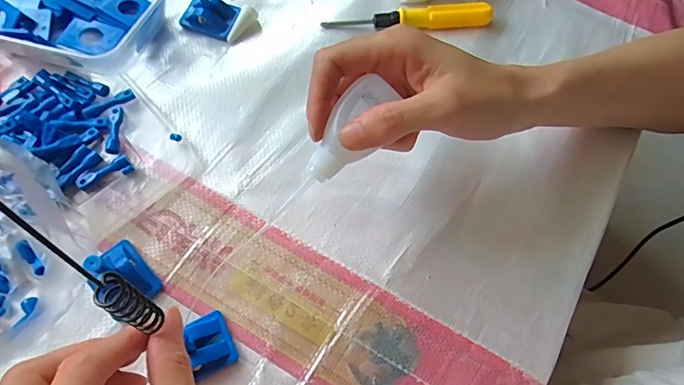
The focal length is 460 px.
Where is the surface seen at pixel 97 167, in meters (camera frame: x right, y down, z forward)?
(-0.173, -0.018, 0.331)

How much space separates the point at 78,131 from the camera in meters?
0.34

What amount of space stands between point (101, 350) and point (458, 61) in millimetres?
220

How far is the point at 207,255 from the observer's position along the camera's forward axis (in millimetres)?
311

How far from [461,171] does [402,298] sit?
107mm

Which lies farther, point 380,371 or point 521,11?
point 521,11

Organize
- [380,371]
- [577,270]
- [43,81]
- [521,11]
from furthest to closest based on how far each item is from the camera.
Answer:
[521,11]
[43,81]
[577,270]
[380,371]

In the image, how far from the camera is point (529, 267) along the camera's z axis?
31.4cm

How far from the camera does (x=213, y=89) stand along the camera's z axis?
36.4cm

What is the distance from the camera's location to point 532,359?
0.923ft

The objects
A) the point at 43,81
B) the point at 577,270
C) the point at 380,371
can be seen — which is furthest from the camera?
the point at 43,81

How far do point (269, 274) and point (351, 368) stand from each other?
0.263ft

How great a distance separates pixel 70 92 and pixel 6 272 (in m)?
0.14

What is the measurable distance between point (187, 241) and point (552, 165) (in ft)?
0.90

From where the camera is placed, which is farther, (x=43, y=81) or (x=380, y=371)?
(x=43, y=81)

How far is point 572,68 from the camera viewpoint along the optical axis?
0.28 meters

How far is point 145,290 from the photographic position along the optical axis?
0.963 feet

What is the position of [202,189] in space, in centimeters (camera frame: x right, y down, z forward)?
(-9.9, -0.2, 33.0)

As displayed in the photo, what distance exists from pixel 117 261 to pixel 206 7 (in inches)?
8.47

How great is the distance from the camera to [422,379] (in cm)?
27.6

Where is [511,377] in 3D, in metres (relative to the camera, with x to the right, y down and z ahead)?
(0.105, 0.114, 0.277)

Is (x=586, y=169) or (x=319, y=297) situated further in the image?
(x=586, y=169)

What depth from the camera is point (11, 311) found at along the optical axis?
0.29 metres
